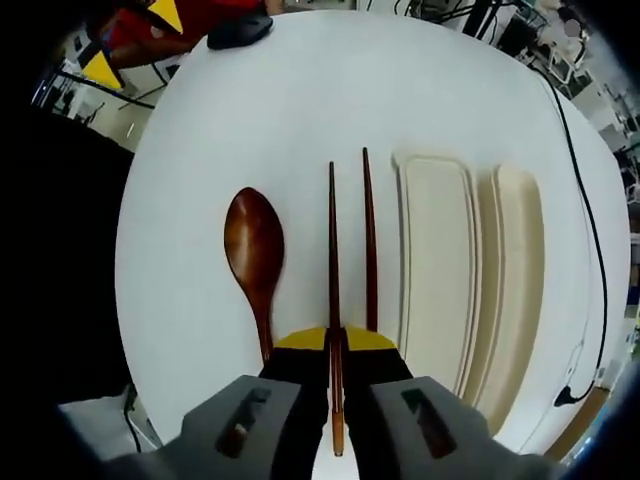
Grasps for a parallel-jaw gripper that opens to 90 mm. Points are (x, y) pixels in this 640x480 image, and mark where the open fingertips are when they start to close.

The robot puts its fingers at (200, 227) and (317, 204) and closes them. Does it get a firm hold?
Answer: Yes

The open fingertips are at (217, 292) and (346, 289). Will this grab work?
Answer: No

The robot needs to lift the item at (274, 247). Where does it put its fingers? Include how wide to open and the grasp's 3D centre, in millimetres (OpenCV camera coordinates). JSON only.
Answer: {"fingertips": [[211, 246], [304, 229]], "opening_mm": 66, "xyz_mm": [-48, 3, 125]}

